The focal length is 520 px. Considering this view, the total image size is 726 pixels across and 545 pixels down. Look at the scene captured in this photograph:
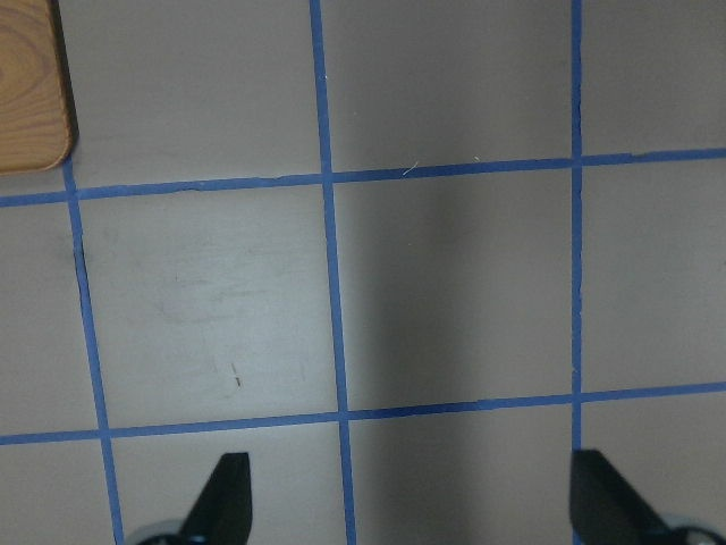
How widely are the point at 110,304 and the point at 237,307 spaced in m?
0.122

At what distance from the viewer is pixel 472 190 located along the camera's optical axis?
1.657 feet

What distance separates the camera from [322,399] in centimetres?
52.9

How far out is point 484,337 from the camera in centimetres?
52.6

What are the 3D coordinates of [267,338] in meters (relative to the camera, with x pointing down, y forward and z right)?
(0.066, 0.519, -0.100)

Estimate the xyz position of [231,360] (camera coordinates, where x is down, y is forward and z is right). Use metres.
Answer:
(0.088, 0.521, -0.135)

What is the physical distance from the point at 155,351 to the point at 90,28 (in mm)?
304

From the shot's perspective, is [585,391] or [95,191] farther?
[585,391]

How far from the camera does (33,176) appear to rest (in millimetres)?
489

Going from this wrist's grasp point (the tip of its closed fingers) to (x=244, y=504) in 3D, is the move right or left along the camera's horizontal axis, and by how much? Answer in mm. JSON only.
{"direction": "left", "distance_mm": 45}

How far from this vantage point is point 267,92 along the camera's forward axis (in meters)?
0.486

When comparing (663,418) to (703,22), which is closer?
(703,22)

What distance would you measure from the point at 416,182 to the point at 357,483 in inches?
12.30

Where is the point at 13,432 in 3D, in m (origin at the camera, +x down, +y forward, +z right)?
(0.160, 0.523, -0.356)

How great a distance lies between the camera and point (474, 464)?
54.5cm

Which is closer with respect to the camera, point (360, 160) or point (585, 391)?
point (360, 160)

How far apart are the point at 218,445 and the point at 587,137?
1.553ft

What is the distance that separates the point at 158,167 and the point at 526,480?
1.592ft

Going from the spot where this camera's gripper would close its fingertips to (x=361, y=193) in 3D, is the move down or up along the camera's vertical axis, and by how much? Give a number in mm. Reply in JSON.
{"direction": "up", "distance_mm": 133}

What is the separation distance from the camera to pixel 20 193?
491mm

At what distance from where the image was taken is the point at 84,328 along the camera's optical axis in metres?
0.511

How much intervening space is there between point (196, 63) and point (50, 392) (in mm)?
351

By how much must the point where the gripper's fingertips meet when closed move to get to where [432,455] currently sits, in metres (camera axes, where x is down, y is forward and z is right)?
(0.131, 0.381, 0.055)

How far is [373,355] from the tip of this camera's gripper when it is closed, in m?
0.365

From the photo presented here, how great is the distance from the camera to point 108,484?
1.754 ft
